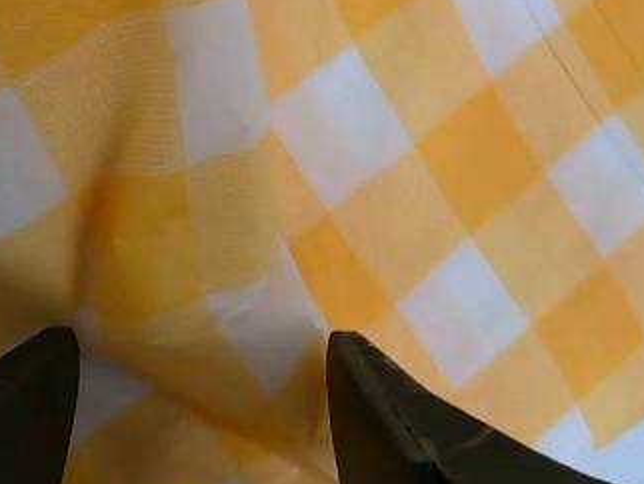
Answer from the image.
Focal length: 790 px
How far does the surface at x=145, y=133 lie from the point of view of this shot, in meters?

approximately 0.126 m

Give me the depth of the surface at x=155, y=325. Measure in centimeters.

approximately 13.1 cm

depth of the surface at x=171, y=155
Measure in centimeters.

approximately 12.6 cm

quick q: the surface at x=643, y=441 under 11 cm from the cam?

no

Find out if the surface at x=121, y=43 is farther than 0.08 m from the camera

yes

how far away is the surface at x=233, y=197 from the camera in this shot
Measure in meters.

approximately 0.131 m

